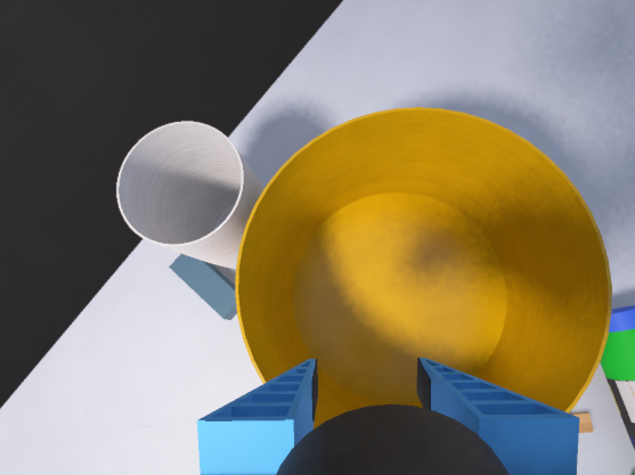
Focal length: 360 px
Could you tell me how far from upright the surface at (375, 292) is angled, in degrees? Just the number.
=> 90
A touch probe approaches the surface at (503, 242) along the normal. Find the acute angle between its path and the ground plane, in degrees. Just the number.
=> 7
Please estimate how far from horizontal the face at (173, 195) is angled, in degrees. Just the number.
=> 89
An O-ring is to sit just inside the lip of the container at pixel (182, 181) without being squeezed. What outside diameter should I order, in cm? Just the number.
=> 7.4
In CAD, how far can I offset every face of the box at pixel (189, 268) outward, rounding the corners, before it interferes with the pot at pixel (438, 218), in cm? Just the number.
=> 3.7
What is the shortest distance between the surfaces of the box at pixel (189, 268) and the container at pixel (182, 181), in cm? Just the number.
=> 0.7
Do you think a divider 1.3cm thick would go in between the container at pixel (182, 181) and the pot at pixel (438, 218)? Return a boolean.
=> false
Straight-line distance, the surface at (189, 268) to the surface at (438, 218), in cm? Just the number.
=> 22.1
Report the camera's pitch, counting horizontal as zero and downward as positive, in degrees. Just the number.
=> 75
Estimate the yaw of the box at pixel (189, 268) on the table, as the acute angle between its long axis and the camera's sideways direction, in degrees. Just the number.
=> 42
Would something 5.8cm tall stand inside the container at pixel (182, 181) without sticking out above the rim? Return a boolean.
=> true
